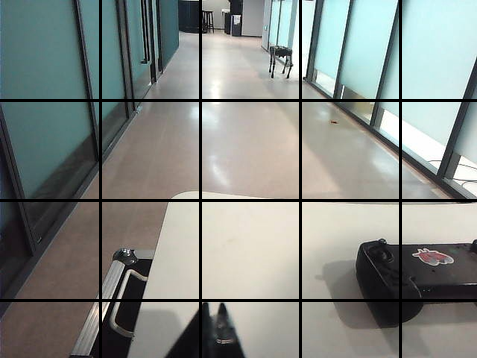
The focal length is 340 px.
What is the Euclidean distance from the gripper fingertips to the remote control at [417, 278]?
39 centimetres
